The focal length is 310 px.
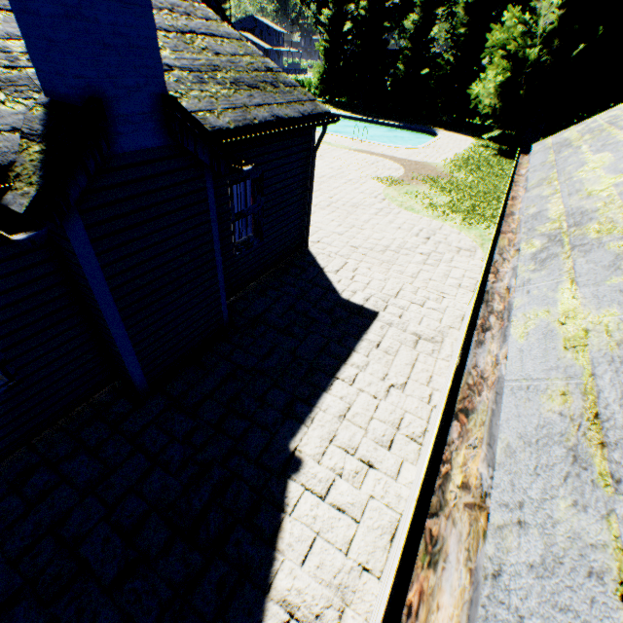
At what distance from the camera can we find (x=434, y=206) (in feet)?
42.5

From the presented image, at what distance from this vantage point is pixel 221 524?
380 cm

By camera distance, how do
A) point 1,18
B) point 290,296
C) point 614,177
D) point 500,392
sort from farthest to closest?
point 290,296 > point 1,18 > point 614,177 > point 500,392

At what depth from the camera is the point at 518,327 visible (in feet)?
5.35

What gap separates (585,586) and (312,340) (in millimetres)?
5675

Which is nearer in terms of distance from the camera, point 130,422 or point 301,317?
point 130,422

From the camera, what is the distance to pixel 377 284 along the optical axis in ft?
26.7

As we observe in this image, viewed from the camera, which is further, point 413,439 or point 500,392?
point 413,439

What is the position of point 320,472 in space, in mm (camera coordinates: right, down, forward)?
(130, 2259, 4367)

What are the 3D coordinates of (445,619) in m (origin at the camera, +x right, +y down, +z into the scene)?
(0.39, 0.91, 0.92)

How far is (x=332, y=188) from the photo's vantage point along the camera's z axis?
13.7 m

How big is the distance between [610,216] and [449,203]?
1244 cm

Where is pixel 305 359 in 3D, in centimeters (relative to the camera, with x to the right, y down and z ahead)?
(-12, 92, 595)

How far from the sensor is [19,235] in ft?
8.64

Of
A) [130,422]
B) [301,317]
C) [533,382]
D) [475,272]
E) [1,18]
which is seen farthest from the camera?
[475,272]

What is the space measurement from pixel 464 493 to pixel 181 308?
188 inches

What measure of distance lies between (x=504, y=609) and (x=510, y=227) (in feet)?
11.3

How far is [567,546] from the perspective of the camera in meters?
0.80

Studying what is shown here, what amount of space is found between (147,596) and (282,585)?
141 centimetres

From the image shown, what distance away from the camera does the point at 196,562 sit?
11.5 feet

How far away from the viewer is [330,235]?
10148 millimetres

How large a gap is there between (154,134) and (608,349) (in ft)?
14.5

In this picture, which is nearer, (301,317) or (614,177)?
(614,177)
